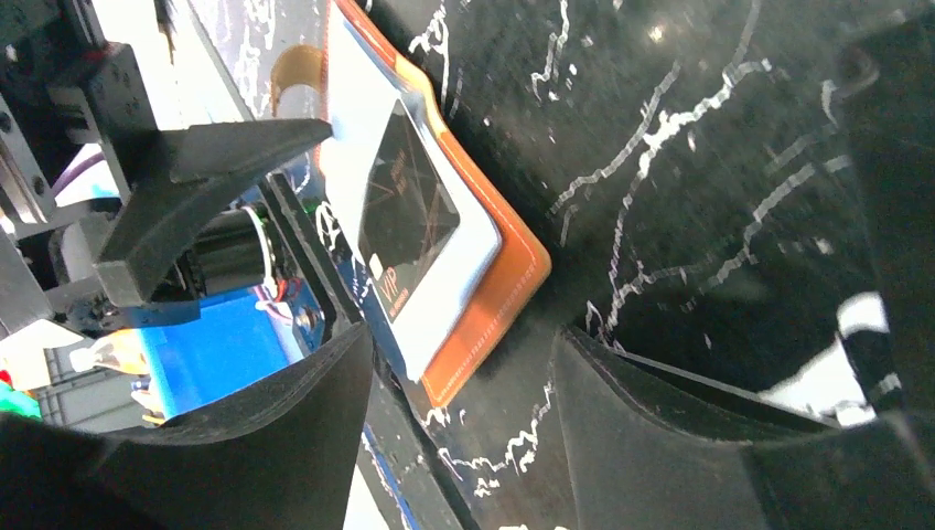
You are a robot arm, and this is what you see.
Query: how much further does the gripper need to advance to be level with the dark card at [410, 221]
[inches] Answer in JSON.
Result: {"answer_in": 2.1}
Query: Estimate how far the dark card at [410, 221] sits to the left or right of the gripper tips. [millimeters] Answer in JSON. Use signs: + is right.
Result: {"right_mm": -20}
